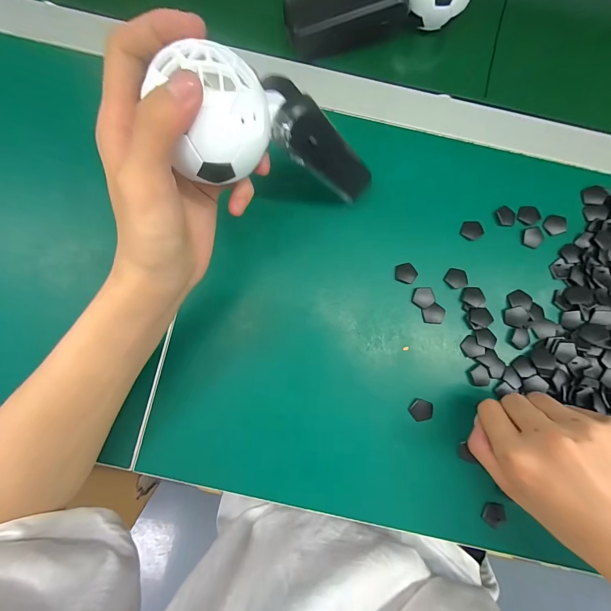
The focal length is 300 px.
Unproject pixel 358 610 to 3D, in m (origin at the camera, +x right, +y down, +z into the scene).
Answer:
(0.041, 0.237, 0.235)

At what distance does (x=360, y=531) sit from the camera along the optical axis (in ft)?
0.967

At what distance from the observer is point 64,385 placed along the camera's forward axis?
0.177 metres

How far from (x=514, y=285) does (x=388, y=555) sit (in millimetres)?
267

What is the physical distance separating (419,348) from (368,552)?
0.601 feet

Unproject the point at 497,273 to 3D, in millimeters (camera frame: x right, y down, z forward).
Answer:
(172, -29, 273)

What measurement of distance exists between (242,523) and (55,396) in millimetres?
216

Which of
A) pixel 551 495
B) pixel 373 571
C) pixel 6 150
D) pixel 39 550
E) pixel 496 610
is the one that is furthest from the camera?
pixel 6 150

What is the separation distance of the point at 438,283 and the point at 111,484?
25.38 inches

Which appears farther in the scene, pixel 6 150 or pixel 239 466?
pixel 6 150

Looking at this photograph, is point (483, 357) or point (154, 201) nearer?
point (154, 201)

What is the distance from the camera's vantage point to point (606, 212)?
276 mm

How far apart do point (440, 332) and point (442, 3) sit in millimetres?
295

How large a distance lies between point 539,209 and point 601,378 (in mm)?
154

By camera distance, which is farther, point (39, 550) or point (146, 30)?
point (39, 550)

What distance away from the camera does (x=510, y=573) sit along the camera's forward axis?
442mm

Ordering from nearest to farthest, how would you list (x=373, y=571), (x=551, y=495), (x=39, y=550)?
(x=551, y=495), (x=39, y=550), (x=373, y=571)

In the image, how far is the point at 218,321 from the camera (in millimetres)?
269

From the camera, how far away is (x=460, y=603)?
0.272 m

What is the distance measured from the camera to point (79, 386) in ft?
0.597

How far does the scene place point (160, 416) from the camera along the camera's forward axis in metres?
0.256

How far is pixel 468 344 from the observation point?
10.42 inches

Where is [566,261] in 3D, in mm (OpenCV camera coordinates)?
(235, -40, 274)
